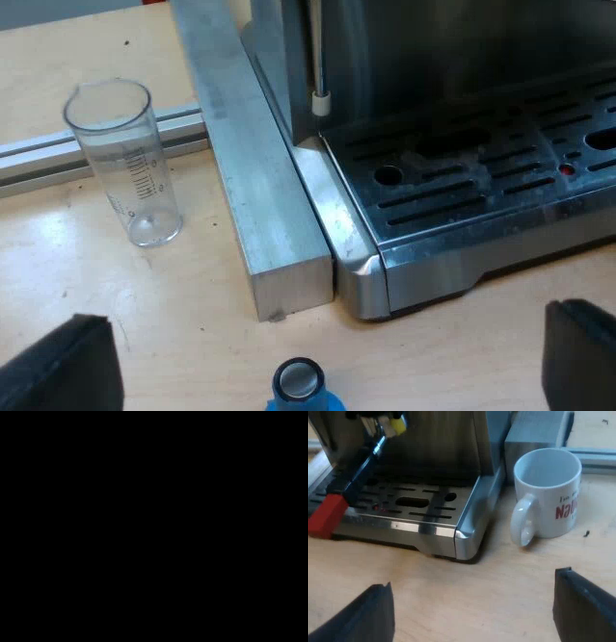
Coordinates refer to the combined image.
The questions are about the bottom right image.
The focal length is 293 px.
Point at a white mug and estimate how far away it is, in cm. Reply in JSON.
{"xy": [548, 495], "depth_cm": 35.1}
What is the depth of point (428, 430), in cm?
42.6
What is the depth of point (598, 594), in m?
0.085
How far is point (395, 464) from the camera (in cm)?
49.9
